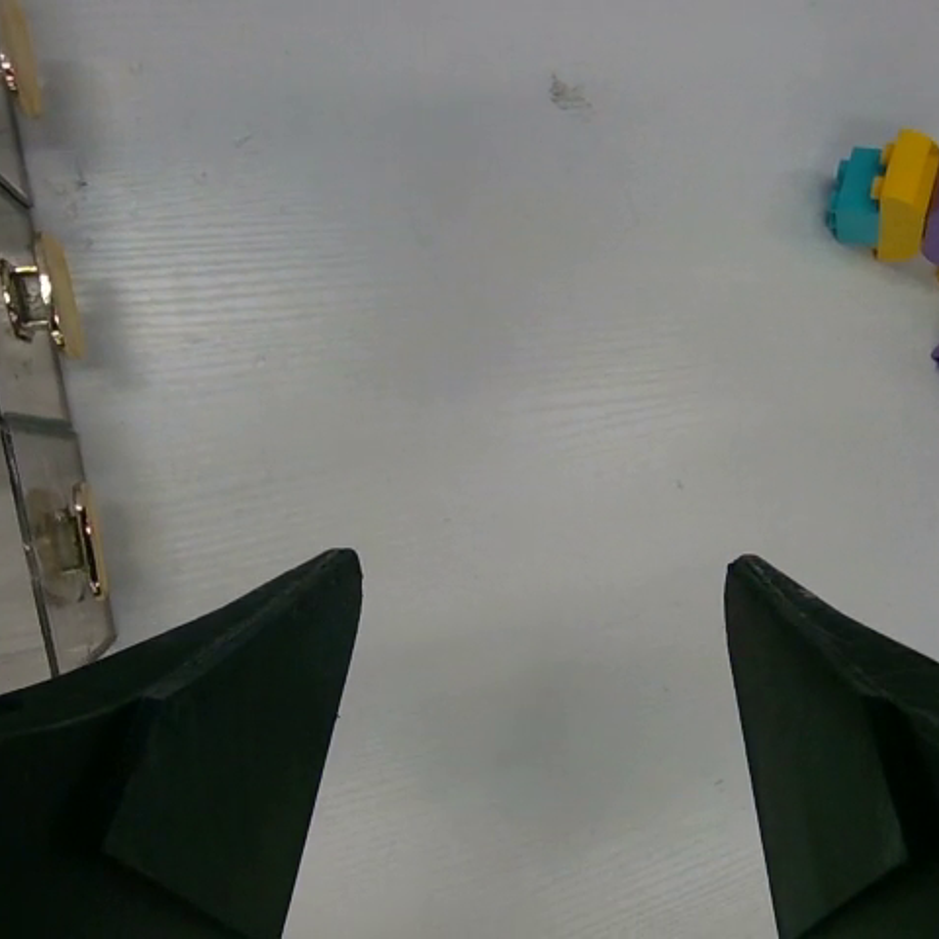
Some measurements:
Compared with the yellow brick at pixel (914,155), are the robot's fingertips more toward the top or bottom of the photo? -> bottom
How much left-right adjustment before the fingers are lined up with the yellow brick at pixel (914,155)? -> right 152 millimeters
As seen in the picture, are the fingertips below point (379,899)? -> no
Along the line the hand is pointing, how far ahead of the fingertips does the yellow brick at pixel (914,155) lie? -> ~229 millimeters
